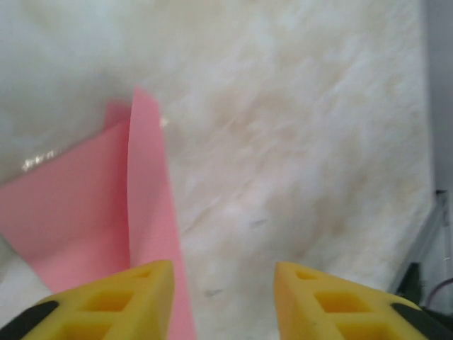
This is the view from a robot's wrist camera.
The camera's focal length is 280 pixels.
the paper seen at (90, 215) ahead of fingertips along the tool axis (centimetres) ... 3
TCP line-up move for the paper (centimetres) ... 6 left, then 0 up
